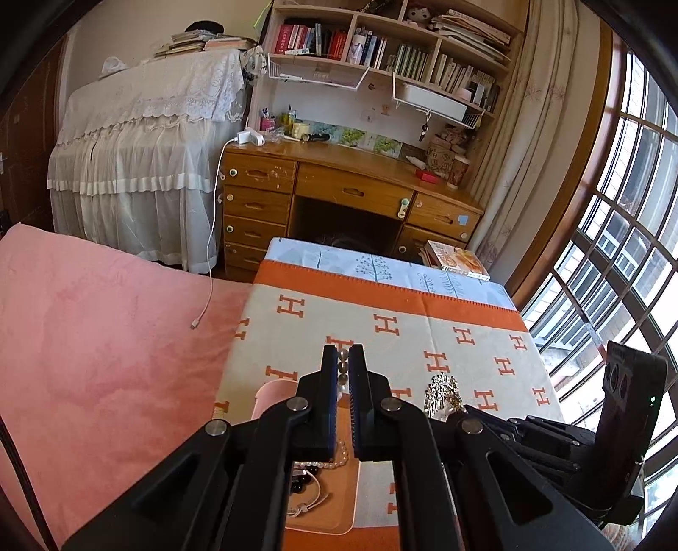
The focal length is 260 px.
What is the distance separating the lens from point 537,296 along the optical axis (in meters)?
0.916

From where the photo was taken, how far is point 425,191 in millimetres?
994

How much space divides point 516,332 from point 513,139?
827 mm

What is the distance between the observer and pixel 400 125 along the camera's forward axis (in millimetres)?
1260

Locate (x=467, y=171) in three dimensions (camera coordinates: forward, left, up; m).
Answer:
(1.169, -0.692, 0.618)

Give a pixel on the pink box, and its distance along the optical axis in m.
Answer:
(271, 391), 0.296 m

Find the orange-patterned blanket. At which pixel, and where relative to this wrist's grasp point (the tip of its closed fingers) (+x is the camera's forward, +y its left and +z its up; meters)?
(423,334), offset (0.336, -0.162, -0.053)

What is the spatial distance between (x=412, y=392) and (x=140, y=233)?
146.3 cm

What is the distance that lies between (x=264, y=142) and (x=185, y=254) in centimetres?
67.0

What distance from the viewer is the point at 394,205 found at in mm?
1048

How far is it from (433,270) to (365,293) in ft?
0.774

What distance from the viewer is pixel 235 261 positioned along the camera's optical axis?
1310 mm

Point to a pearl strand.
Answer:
[343,364]

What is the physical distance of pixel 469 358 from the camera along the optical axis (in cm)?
44.3

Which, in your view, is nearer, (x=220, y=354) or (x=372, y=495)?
(x=372, y=495)

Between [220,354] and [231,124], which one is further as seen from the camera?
[231,124]

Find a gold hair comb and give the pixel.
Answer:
(442, 391)

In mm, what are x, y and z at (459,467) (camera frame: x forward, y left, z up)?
(54, -34, -50)

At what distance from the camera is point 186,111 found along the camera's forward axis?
81.8 centimetres

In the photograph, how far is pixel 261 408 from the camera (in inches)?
10.93

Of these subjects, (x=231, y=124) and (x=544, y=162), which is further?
(x=231, y=124)
